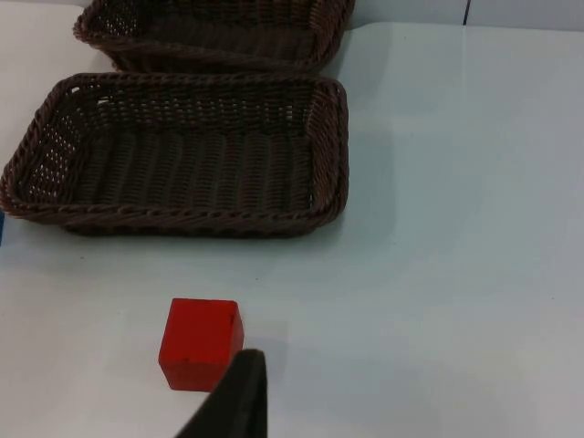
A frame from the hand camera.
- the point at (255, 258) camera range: 0.486m.
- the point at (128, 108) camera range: 0.572m.
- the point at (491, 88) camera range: 0.627m.
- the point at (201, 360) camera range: 0.371m.
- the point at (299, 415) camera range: 0.395m.
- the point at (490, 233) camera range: 0.493m.
